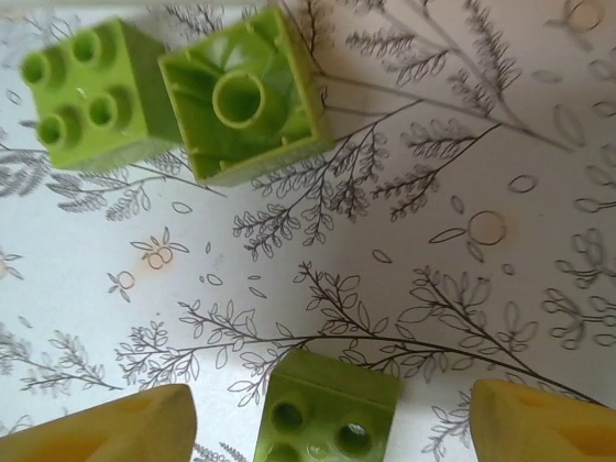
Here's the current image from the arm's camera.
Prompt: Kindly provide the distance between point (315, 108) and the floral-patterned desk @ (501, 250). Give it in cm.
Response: 5.8 cm

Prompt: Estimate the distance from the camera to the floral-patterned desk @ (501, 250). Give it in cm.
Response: 10.7 cm

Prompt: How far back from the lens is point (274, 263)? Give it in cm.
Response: 12.4 cm

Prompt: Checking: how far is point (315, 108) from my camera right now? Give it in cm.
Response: 10.2 cm

